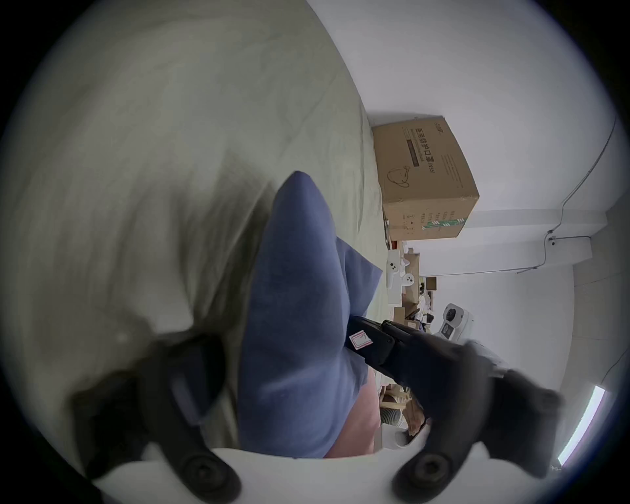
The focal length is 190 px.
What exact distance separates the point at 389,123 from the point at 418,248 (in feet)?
6.668

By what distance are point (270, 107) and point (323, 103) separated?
167mm

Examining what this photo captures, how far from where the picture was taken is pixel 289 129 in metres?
0.147

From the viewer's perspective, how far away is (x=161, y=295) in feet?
0.188

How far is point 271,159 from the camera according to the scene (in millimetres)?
126

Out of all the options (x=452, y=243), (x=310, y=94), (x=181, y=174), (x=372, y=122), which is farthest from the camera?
(x=452, y=243)

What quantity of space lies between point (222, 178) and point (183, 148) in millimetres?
28

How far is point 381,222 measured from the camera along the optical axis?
0.684 meters

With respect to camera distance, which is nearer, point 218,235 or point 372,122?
point 218,235

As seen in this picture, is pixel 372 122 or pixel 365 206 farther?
pixel 372 122

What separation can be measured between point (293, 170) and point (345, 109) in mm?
361

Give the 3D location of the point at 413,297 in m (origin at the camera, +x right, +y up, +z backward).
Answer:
(0.959, -0.437, -1.624)

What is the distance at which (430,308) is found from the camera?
8.605 ft

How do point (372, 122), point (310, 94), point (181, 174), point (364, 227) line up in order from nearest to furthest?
point (181, 174) < point (310, 94) < point (364, 227) < point (372, 122)

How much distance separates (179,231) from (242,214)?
0.041m

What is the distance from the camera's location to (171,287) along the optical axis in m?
0.062

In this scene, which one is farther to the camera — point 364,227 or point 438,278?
point 438,278

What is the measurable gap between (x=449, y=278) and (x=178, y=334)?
3.402 m

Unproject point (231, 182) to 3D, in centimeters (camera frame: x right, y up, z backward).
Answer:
(-4.7, 4.0, -9.4)

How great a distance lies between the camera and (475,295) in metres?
2.309

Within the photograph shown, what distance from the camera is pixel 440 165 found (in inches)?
28.58

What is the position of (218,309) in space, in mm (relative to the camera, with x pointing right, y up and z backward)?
(-48, -29, -83)

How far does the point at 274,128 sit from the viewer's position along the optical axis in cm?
12.8
